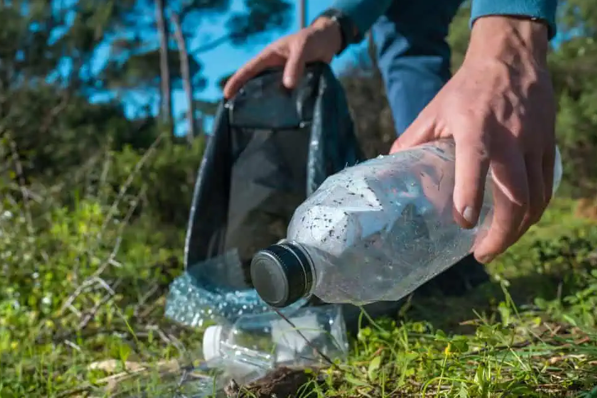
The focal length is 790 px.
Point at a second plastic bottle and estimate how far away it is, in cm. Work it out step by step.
Location: (373, 230)
Opposite edges: (255, 287), (557, 150)
Apparent size = sqrt((557 - 255)**2 + (287 - 150)**2) = 332 px
Real size ~ 24.3 cm
Distance = focal length * real size / apparent size = 790 * 24.3 / 332 = 57.8 cm
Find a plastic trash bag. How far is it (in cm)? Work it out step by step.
Location: (258, 185)
Opposite edges: (182, 322), (322, 62)
Apparent size = sqrt((322 - 182)**2 + (322 - 62)**2) = 295 px
Real size ~ 28.4 cm
Distance = focal length * real size / apparent size = 790 * 28.4 / 295 = 76.1 cm
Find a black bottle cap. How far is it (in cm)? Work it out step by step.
Location: (281, 274)
Opposite edges: (280, 307), (281, 242)
Apparent size = sqrt((281 - 280)**2 + (307 - 242)**2) = 65 px
Real size ~ 3.9 cm
Distance = focal length * real size / apparent size = 790 * 3.9 / 65 = 47.4 cm
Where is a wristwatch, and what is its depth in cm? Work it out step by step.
Location: (344, 27)
Opposite edges: (328, 8), (354, 43)
Apparent size = sqrt((354 - 328)**2 + (43 - 8)**2) = 44 px
Real size ~ 4.6 cm
Distance = focal length * real size / apparent size = 790 * 4.6 / 44 = 82.6 cm
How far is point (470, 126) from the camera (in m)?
0.519
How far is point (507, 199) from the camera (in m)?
0.542
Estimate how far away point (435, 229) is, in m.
0.603
